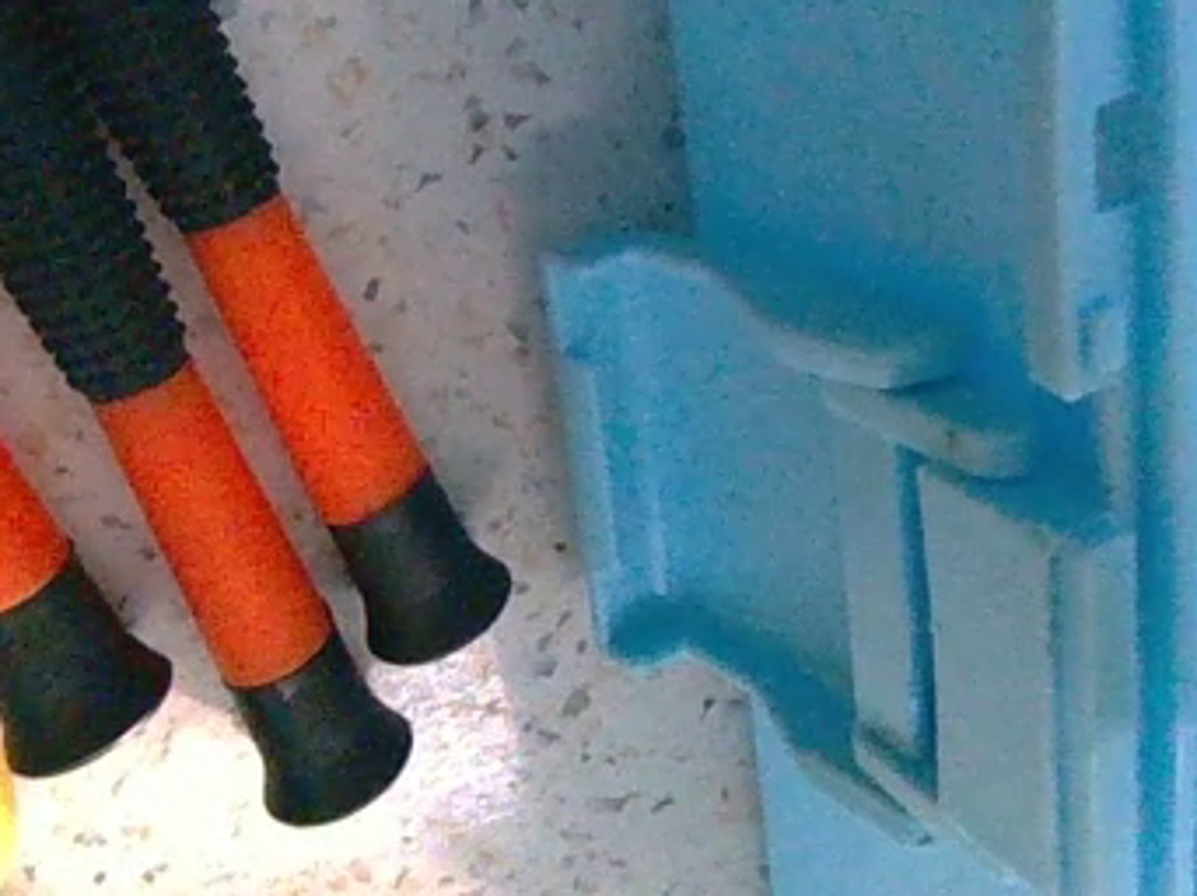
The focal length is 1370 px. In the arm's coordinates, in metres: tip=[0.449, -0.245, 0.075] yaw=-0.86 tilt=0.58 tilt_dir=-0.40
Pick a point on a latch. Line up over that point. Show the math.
Latch: at (817, 554)
Where the gripper would land: (437, 529)
Gap right in the image ~ 0.024 m
Gap up in the image ~ 0.003 m
Image right, in the arm's axes = (cos(yaw), sin(yaw)) = (cos(-0.86), sin(-0.86)) = (0.652, -0.758)
Image up, in the arm's axes = (-sin(yaw), cos(yaw)) = (0.758, 0.652)
Move = gap right * image right + gap up * image up = 0.024 * (0.652, -0.758) + 0.003 * (0.758, 0.652) = (0.018, -0.016) m
Target = tip + move = (0.449, -0.245) + (0.018, -0.016) = (0.467, -0.261) m
Length of the move = sqrt(0.018**2 + (-0.016)**2) = 0.024 m
Lined up before the move (within 0.02 m)? 0.024 >= 0.02, so no
